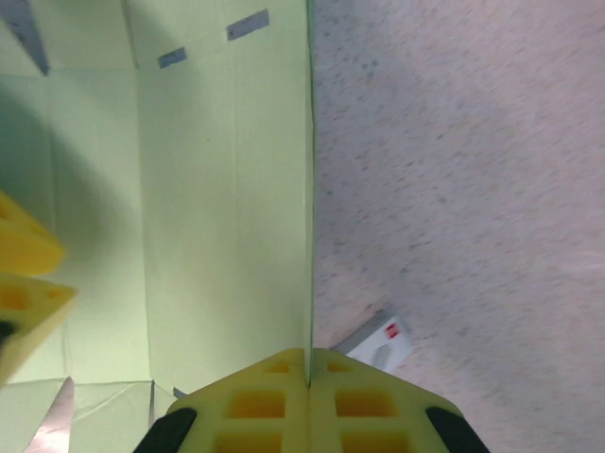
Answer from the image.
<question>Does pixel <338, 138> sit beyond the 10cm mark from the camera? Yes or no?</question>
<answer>Yes.</answer>
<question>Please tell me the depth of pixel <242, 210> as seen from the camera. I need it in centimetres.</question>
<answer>16.3cm.</answer>
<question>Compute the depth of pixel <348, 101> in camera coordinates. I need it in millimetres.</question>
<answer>244mm.</answer>
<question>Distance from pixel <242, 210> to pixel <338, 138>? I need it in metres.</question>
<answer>0.106m.</answer>
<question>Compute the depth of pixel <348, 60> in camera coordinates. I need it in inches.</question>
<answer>9.6in.</answer>
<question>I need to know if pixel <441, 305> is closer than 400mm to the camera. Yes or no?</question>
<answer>Yes.</answer>
